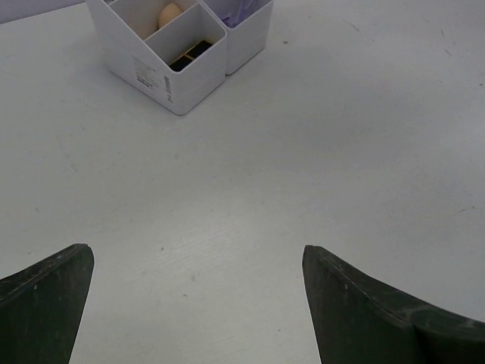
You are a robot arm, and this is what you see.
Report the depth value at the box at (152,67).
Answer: 0.444 meters from the camera.
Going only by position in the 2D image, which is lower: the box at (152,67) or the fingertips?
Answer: The fingertips are lower in the 2D image.
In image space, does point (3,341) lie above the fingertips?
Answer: No.
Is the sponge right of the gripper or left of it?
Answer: Confirmed: left.
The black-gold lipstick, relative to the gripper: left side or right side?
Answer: Hmm, left.
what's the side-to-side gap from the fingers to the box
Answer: Close to 0.063 meters left.
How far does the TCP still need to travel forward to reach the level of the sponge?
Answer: Roughly 0.403 meters.
